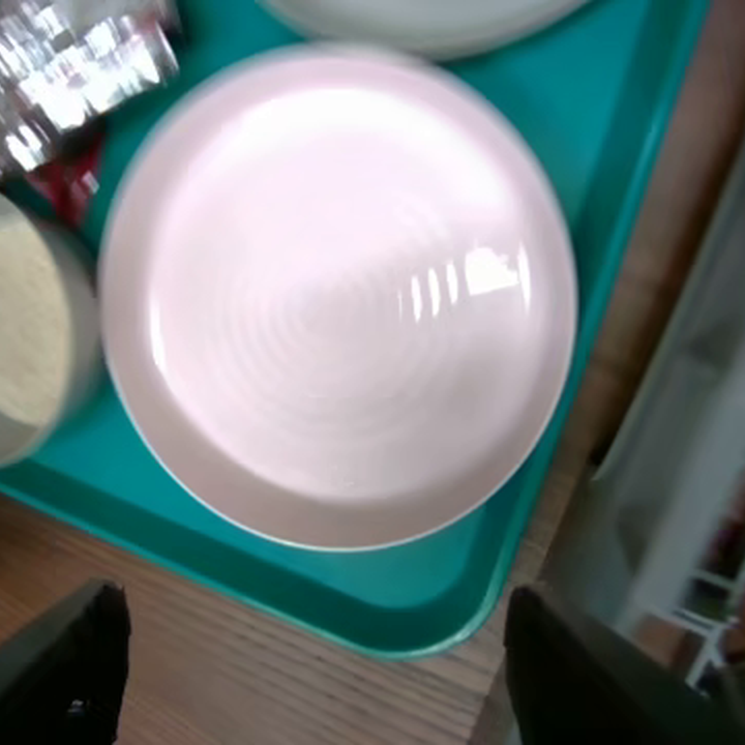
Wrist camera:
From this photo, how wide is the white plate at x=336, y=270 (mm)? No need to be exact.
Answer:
186 millimetres
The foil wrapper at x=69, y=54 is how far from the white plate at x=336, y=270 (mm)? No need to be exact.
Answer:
134 millimetres
